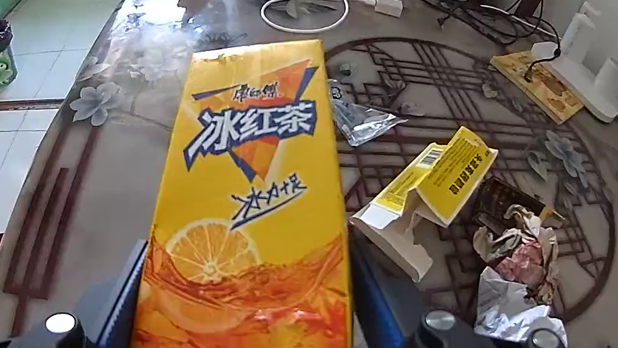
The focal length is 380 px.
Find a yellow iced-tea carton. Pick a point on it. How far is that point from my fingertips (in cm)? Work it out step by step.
Where the fingertips would meet: at (251, 249), depth ~ 13.1 cm
Yellow iced-tea carton: at (246, 282), depth ~ 9.0 cm
Forward = object depth - fingertip depth = 9.0 - 13.1 = -4.1 cm
Right of the fingertips ~ -0.1 cm
Down from the fingertips ~ -0.2 cm
Straight-line distance = sqrt(forward**2 + right**2 + down**2) = sqrt((-4.1)**2 + (-0.1)**2 + (-0.2)**2) = 4.1 cm
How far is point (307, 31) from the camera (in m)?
0.493
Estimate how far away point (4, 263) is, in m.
0.239
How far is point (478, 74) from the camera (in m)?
0.470
